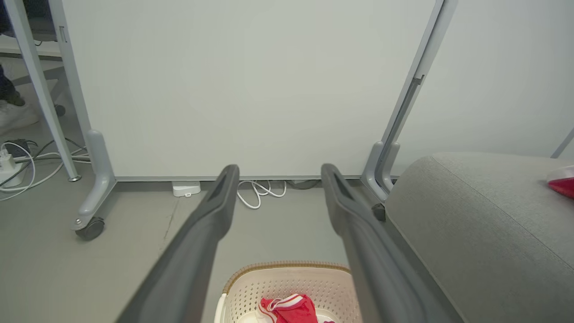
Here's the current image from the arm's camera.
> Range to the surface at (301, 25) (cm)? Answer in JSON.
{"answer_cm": 58.6}
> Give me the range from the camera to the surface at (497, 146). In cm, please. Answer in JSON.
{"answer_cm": 100.7}
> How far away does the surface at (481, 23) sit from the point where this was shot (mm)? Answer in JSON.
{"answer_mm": 675}
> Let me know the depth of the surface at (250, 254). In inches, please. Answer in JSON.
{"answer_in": 24.6}
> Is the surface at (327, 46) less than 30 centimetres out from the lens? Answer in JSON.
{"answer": false}
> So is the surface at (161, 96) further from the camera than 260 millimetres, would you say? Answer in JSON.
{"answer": true}
